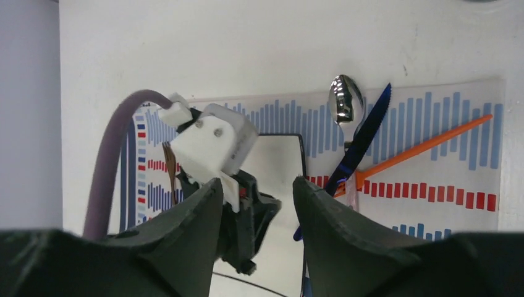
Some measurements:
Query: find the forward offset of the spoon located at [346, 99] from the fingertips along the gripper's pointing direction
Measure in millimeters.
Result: 160 mm.
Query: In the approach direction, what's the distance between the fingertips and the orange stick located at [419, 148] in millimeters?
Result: 96 mm.
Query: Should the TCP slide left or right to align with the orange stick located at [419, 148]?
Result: Right.
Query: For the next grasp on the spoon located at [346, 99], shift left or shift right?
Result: Right.
